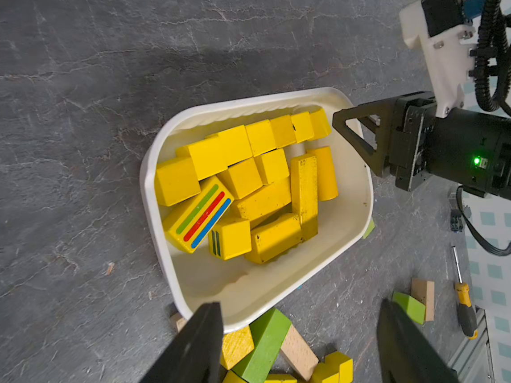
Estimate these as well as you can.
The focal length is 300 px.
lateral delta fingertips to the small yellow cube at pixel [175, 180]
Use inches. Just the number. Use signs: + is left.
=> +3.8
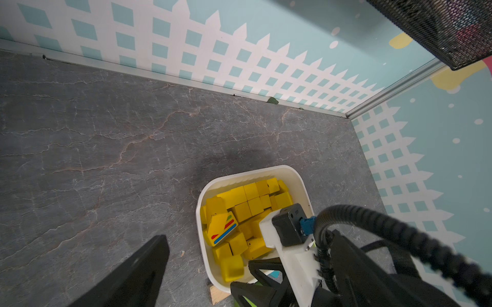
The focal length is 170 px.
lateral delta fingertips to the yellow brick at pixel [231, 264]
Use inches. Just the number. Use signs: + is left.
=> +1.1
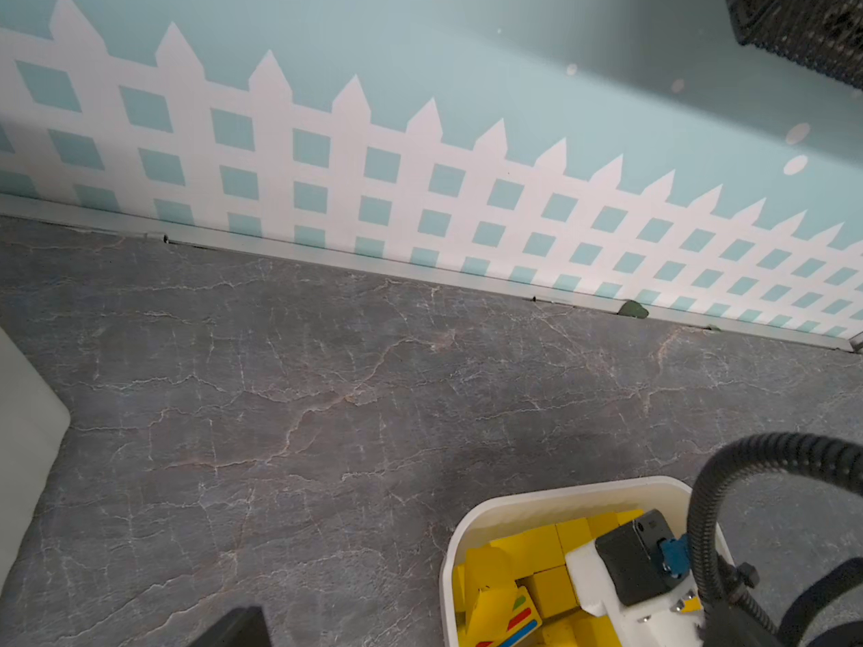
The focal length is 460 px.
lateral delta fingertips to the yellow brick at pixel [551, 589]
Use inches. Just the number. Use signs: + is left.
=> -2.1
